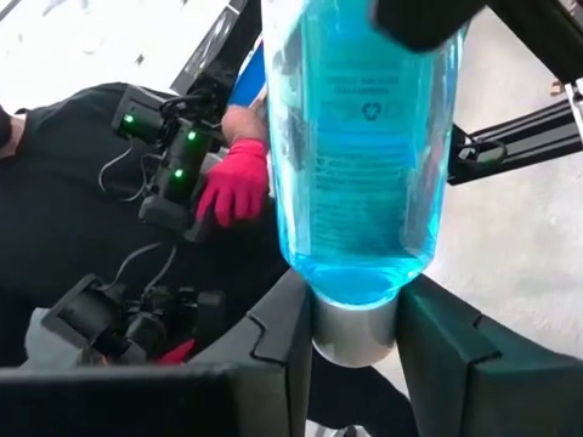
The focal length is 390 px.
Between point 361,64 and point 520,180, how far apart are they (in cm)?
192.0

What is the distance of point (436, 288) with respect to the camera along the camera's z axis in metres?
0.087

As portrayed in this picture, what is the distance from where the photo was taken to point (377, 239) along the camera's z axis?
0.081m

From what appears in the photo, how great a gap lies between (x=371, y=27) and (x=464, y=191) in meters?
2.141

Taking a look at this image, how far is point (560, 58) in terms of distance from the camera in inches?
14.94

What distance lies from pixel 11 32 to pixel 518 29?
4013 mm

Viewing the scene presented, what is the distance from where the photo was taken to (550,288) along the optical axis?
1312 millimetres

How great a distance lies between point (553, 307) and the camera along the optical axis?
1.270 meters

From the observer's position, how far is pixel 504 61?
2299mm

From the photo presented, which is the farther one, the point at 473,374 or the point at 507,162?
the point at 507,162

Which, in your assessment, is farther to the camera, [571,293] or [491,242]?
[491,242]

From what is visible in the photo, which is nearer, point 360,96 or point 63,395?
point 63,395

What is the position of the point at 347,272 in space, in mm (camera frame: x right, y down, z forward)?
(12, 12, 84)

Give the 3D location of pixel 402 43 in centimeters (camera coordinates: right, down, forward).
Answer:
(1.9, -3.0, 6.5)

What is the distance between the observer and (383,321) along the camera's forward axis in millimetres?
90

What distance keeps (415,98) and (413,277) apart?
1.55 inches

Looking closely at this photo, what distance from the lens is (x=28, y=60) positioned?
10.754ft
